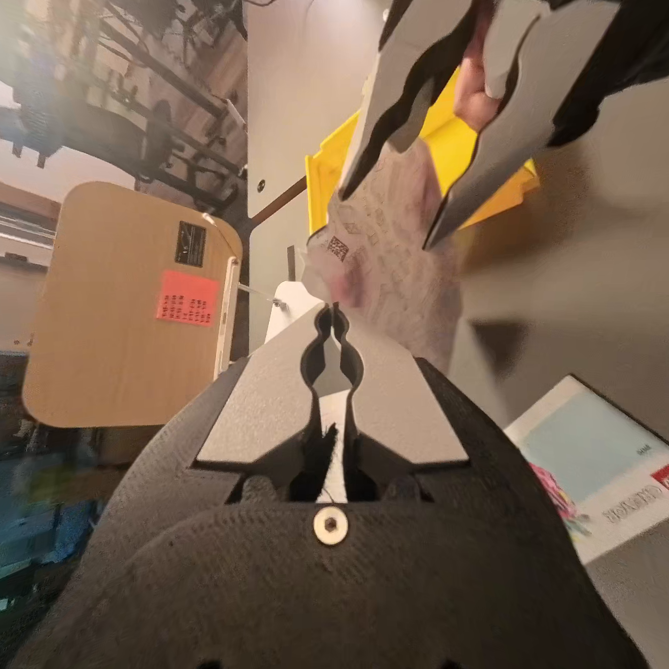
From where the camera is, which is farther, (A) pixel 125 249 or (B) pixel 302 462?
(A) pixel 125 249

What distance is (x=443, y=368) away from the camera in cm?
22.3

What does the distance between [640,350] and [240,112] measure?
10.413 ft

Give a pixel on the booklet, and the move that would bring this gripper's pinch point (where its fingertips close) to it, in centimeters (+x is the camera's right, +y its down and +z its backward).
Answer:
(579, 452), offset (25.0, 13.6, -13.5)

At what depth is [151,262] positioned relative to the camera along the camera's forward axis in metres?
0.424

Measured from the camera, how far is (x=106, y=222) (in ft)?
1.306

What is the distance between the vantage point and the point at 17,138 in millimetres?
1686

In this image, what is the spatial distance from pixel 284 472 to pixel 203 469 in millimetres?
18

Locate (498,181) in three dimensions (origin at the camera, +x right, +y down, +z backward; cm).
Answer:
(7.1, -6.6, -12.2)

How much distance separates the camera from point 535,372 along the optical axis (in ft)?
1.054

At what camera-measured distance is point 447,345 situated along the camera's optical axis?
0.219 meters

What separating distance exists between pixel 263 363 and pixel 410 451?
5.3 cm

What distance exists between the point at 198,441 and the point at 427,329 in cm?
16.1

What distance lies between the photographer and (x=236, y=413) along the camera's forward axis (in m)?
0.076

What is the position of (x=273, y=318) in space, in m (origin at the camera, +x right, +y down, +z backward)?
(-0.141, -0.037, -0.647)

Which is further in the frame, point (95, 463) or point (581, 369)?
point (95, 463)

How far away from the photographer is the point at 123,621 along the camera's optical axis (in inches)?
1.56

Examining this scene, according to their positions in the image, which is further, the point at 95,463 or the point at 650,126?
the point at 95,463
